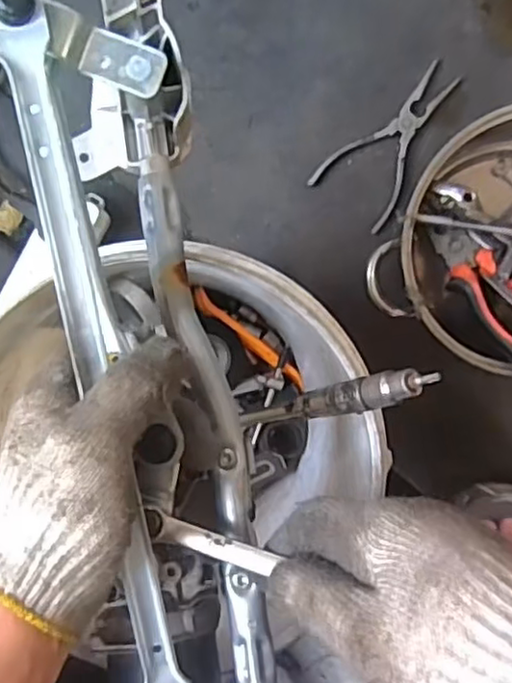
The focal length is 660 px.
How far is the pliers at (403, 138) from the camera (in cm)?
58.6
